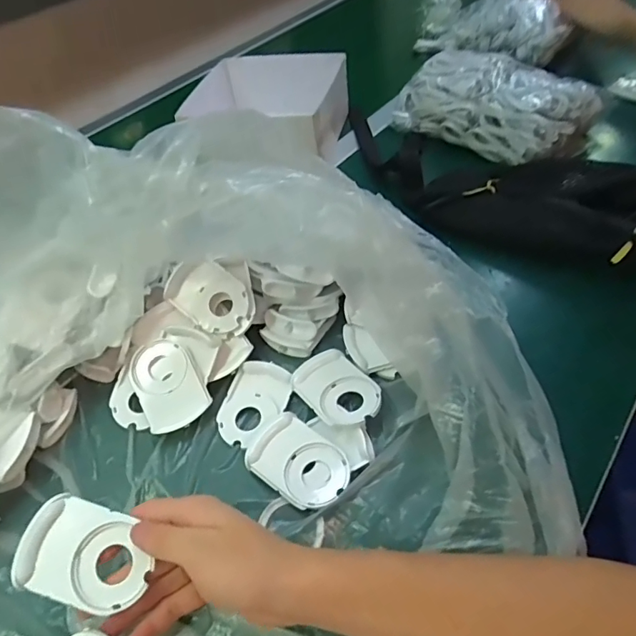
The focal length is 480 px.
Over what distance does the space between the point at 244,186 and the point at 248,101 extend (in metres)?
0.574

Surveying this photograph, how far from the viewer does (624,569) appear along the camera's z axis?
10.98 inches

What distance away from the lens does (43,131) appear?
0.374 m

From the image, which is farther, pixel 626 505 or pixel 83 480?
pixel 626 505

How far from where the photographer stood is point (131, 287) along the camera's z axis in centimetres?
40.8

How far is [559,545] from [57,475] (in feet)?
1.266

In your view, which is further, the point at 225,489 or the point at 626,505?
the point at 626,505

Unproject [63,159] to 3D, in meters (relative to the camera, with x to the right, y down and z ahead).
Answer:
(-0.206, -0.129, 0.386)

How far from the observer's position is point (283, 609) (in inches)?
10.75

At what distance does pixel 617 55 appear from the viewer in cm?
72.4

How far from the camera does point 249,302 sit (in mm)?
456

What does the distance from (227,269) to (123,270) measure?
0.098 m

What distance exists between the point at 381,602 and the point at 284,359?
245 mm

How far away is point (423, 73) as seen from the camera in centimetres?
67.8

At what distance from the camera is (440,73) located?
0.658m

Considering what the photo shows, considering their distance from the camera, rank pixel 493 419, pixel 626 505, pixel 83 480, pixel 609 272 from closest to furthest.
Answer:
pixel 493 419 < pixel 83 480 < pixel 609 272 < pixel 626 505

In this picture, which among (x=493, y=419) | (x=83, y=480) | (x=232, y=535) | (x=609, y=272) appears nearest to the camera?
(x=232, y=535)

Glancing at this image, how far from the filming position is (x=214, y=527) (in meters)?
0.291

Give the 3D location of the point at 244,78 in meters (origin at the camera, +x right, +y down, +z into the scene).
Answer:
(-0.125, -0.408, 0.811)

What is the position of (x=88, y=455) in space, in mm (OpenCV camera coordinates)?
(-202, 121, 419)

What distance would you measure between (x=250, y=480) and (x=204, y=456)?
0.167ft

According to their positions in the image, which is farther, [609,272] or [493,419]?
[609,272]
